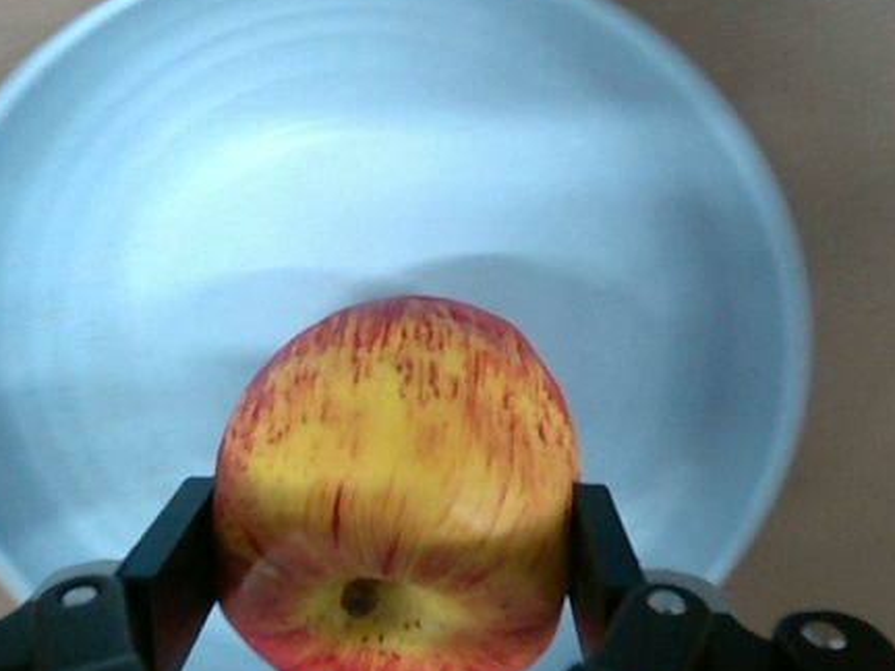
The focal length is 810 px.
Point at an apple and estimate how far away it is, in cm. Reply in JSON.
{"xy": [400, 460], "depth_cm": 12.7}
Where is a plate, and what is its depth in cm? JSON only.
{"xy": [299, 129], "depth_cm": 18.2}
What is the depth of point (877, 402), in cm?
21.5
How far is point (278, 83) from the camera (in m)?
0.18
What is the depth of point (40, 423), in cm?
19.5
